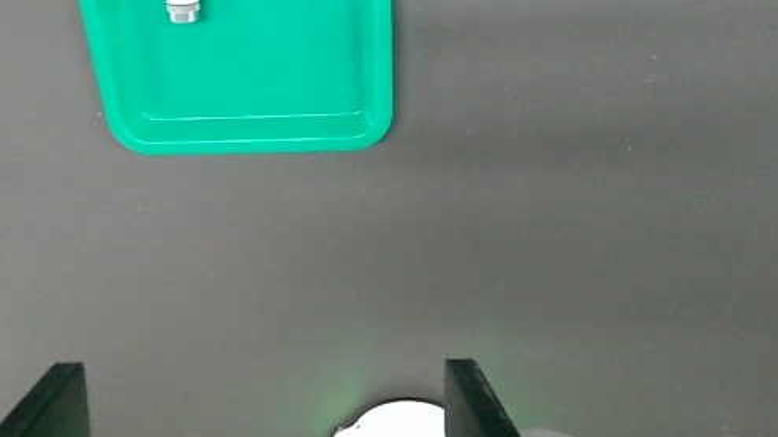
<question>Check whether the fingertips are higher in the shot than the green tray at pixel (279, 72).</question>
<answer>No.</answer>
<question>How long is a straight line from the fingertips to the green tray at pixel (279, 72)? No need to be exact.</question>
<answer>Approx. 43 centimetres.</answer>
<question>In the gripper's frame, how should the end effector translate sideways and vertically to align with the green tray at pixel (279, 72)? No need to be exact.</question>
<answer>Left: 2 centimetres, up: 12 centimetres.</answer>
